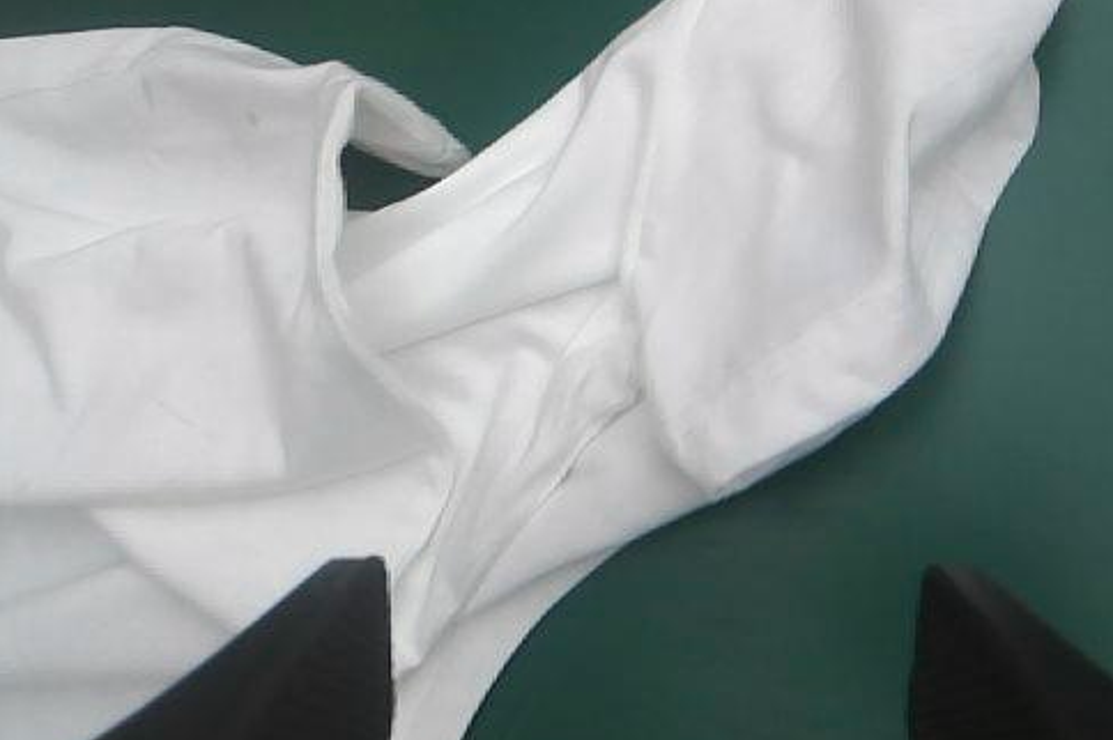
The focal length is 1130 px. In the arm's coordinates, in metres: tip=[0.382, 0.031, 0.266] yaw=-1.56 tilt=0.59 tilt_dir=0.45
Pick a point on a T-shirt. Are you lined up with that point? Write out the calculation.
T-shirt: pixel (182, 350)
Going straight down, the gripper lands at: (830, 581)
Offset right in the picture ~ -0.188 m
Offset up in the picture ~ 0.063 m
Picture right, in the arm's axes = (cos(yaw), sin(yaw)) = (cos(-1.56), sin(-1.56)) = (0.011, -1.000)
Picture up, in the arm's axes = (-sin(yaw), cos(yaw)) = (1.000, 0.011)
Move = offset right * picture right + offset up * picture up = -0.188 * (0.011, -1.000) + 0.063 * (1.000, 0.011) = (0.061, 0.189) m
Target = tip + move = (0.382, 0.031) + (0.061, 0.189) = (0.443, 0.220) m
Distance to move = sqrt(0.061**2 + 0.189**2) = 0.199 m
Lined up (within 0.02 m)? 0.199 >= 0.02, so no
